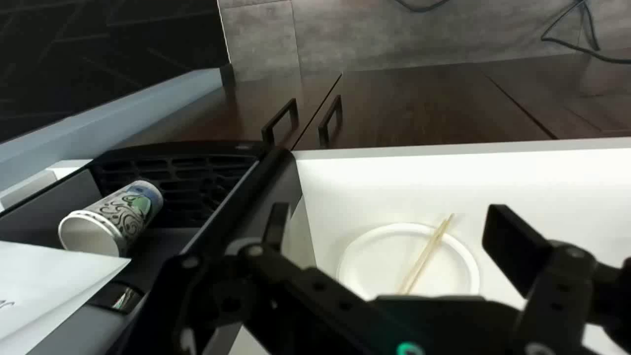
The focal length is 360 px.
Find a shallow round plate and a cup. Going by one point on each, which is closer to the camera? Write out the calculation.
Shallow round plate: at (380, 255), depth ≈ 60.3 cm
Cup: at (101, 228), depth ≈ 46.3 cm
Compare the depths: 46.3 < 60.3
Closer to the camera: cup
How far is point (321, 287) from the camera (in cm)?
9.1
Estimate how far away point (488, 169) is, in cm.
49.9
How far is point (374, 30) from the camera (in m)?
1.31
